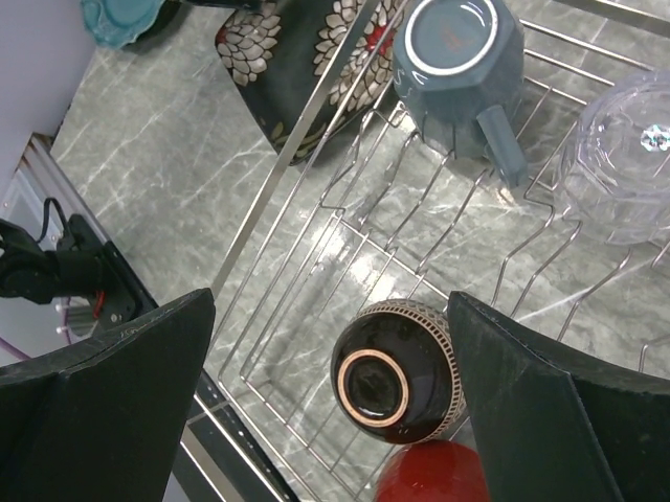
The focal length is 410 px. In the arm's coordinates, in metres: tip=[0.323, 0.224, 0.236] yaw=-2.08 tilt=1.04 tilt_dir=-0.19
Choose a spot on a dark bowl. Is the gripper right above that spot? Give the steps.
Dark bowl: pixel (397, 371)
Going straight down, the gripper lands at: (464, 290)
Offset right in the image ≈ -0.025 m
Offset up in the image ≈ -0.053 m
Image right, in the arm's axes = (cos(yaw), sin(yaw)) = (cos(-2.08), sin(-2.08)) = (-0.487, -0.873)
Image up, in the arm's axes = (-sin(yaw), cos(yaw)) = (0.873, -0.487)
Move = offset right × image right + offset up × image up = -0.025 × (-0.487, -0.873) + (-0.053) × (0.873, -0.487) = (-0.034, 0.048) m
New position = tip + move = (0.323, 0.224) + (-0.034, 0.048) = (0.289, 0.272) m
Distance to move = √((-0.034)² + 0.048²) = 0.059 m
Lined up (within 0.02 m)? 0.059 ≥ 0.02, so no
